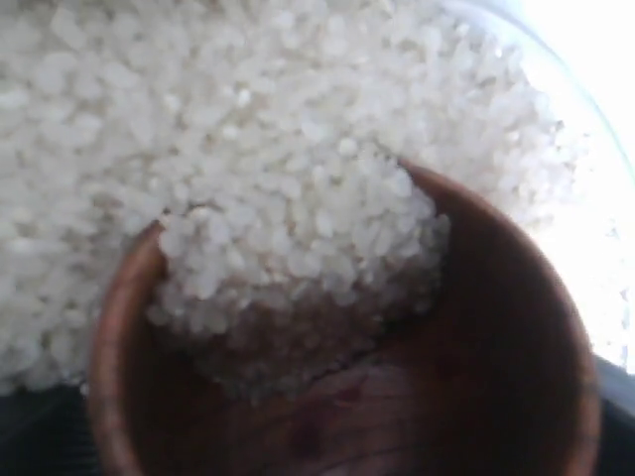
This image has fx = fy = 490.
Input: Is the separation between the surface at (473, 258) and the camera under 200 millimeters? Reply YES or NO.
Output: YES
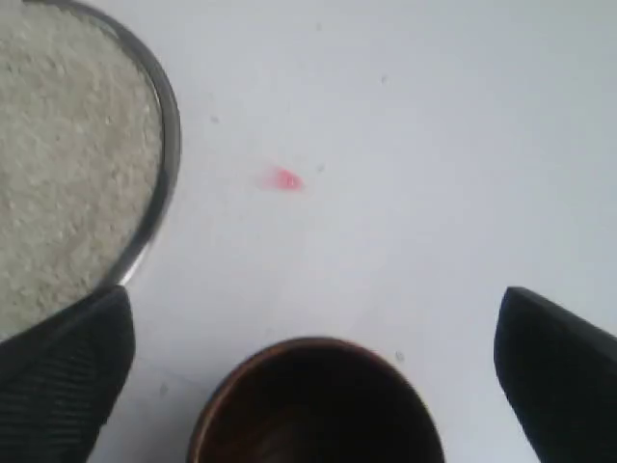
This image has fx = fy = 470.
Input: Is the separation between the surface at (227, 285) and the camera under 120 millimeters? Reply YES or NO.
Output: NO
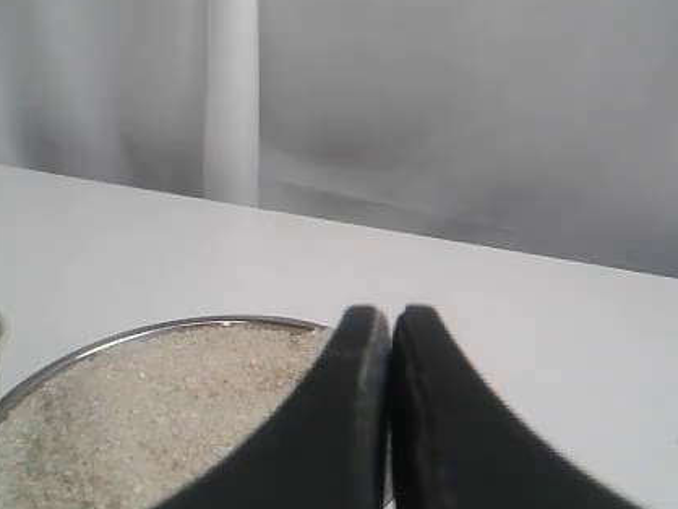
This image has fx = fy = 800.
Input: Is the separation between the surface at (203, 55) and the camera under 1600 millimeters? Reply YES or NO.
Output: YES
